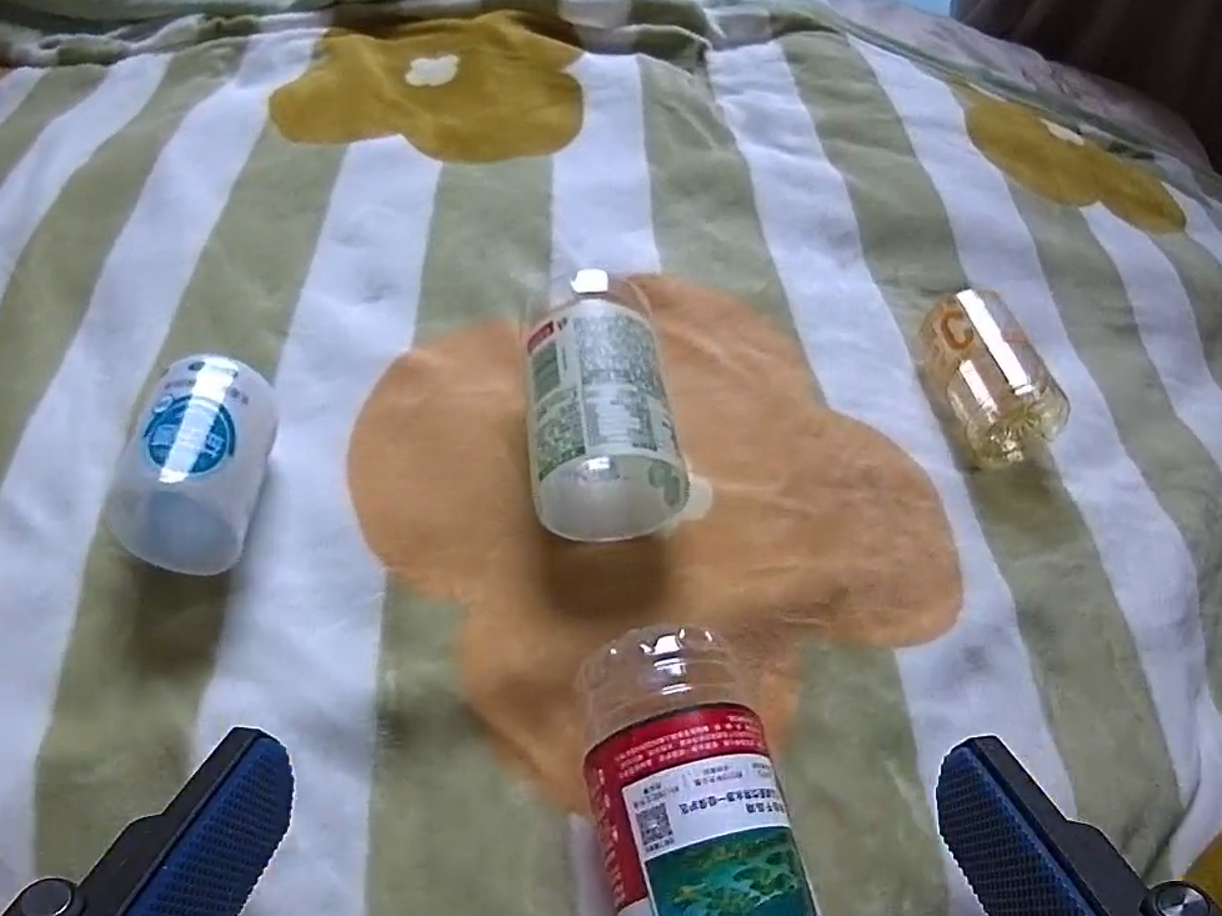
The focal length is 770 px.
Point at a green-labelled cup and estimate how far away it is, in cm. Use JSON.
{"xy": [604, 410], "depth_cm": 29.1}
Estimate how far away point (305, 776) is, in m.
0.244
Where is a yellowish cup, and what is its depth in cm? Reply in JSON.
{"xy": [988, 359], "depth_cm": 35.5}
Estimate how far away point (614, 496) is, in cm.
30.1
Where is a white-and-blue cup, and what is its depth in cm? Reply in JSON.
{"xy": [188, 464], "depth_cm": 25.1}
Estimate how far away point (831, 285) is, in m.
0.436
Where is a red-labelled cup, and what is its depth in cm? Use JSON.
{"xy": [701, 826], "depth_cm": 20.2}
